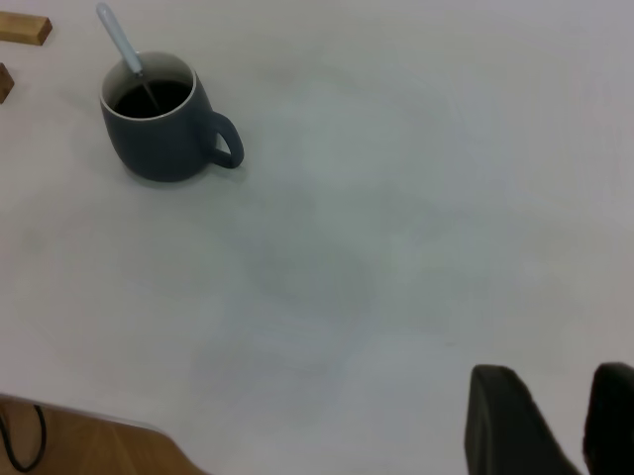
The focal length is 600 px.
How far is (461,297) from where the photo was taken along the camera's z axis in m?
0.516

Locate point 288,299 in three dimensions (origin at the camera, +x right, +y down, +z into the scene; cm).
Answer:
(-1.9, 4.8, 51.2)

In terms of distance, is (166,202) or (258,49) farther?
(258,49)

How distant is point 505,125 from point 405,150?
0.109 metres

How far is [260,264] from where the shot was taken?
1.735ft

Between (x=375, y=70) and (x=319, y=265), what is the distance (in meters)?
0.246

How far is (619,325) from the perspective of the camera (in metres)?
0.507

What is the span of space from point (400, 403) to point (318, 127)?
28.6cm

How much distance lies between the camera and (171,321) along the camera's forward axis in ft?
1.644

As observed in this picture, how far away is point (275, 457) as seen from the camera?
0.447m

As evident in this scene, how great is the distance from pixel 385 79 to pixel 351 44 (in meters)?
0.064

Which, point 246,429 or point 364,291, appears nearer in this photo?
point 246,429

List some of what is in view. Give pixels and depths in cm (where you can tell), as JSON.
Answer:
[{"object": "black cable", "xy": [42, 439]}, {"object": "cup", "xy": [163, 139], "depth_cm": 52.3}]

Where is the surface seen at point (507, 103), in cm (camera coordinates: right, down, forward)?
(20.3, -14.5, 62.9)

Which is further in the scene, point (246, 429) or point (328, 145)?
point (328, 145)

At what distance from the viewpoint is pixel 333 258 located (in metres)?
0.533

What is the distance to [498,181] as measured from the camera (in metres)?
0.579

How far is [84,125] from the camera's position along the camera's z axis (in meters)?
0.603
